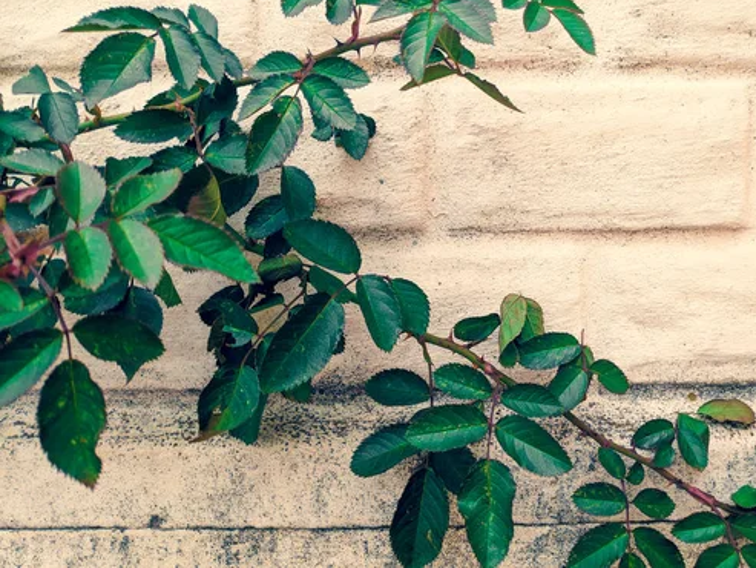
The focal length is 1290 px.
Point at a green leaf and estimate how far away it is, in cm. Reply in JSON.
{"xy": [72, 421], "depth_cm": 50.7}
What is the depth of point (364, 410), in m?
0.713
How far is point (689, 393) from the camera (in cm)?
72.6
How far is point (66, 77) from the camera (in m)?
0.707
